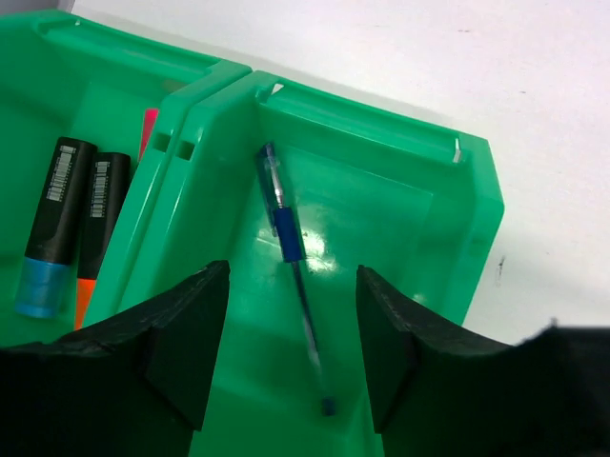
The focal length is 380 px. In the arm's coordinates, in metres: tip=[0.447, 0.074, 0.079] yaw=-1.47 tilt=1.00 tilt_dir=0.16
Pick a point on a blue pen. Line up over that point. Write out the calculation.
Blue pen: at (280, 214)
Where the gripper would land: (304, 273)
Error right in the picture ≈ -0.013 m
Error up in the picture ≈ 0.031 m
Picture right, in the arm's axes = (cos(yaw), sin(yaw)) = (cos(-1.47), sin(-1.47)) = (0.101, -0.995)
Picture up, in the arm's axes = (-sin(yaw), cos(yaw)) = (0.995, 0.101)
Move = error right × picture right + error up × picture up = -0.013 × (0.101, -0.995) + 0.031 × (0.995, 0.101) = (0.030, 0.016) m
Goal = tip + move = (0.447, 0.074) + (0.030, 0.016) = (0.477, 0.090) m
Distance to move = √(0.030² + 0.016²) = 0.034 m
Lined up already (within 0.02 m)? 0.034 ≥ 0.02, so no
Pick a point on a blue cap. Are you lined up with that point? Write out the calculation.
Blue cap: at (43, 283)
Where the gripper would land: (304, 273)
Error right in the picture ≈ -0.146 m
Error up in the picture ≈ -0.007 m
Picture right, in the arm's axes = (cos(yaw), sin(yaw)) = (cos(-1.47), sin(-1.47)) = (0.101, -0.995)
Picture up, in the arm's axes = (-sin(yaw), cos(yaw)) = (0.995, 0.101)
Move = error right × picture right + error up × picture up = -0.146 × (0.101, -0.995) + (-0.007) × (0.995, 0.101) = (-0.022, 0.145) m
Goal = tip + move = (0.447, 0.074) + (-0.022, 0.145) = (0.425, 0.219) m
Distance to move = √((-0.022)² + 0.145²) = 0.147 m
Lined up (within 0.02 m)? 0.147 ≥ 0.02, so no
